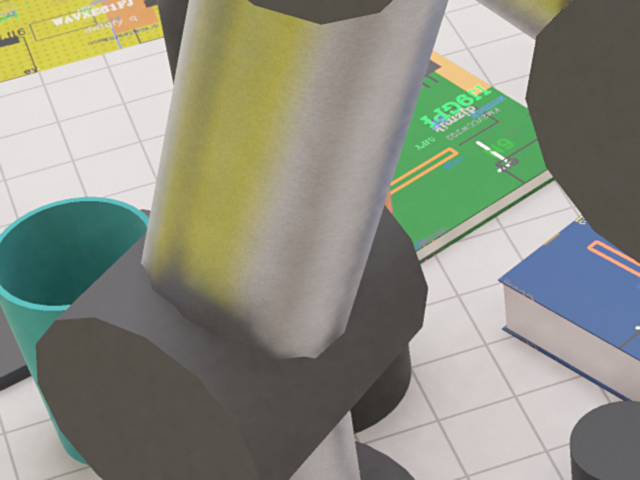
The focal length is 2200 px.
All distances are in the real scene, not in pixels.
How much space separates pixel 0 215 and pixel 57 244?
178mm

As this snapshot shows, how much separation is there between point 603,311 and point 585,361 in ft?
0.090

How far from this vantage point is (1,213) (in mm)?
1203

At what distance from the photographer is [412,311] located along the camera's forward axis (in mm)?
875

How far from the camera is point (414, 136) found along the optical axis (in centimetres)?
119.5

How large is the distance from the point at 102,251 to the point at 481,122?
0.259 meters

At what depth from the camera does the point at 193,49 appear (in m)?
0.722

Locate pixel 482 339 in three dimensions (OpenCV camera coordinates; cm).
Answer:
(8.0, 4.9, 108.3)

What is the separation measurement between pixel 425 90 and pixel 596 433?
30.0cm

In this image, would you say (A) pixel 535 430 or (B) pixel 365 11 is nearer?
(B) pixel 365 11

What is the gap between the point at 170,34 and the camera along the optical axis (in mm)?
917

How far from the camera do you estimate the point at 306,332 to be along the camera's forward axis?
809 mm

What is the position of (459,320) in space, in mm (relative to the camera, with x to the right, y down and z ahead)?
(69, 40, 1095)

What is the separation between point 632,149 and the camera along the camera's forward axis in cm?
61.9

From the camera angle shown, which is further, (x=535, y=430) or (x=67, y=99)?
(x=67, y=99)

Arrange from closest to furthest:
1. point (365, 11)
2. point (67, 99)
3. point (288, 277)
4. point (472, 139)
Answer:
point (365, 11)
point (288, 277)
point (472, 139)
point (67, 99)

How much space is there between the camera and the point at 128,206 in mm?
1014

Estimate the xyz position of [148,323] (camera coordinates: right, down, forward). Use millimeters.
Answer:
(-63, 30, 803)

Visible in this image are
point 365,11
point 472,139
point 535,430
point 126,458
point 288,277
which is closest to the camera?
point 365,11

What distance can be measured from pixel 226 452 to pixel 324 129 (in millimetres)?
157

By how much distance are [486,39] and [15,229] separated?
369 mm

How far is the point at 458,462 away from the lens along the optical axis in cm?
102.2

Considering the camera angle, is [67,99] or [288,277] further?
[67,99]
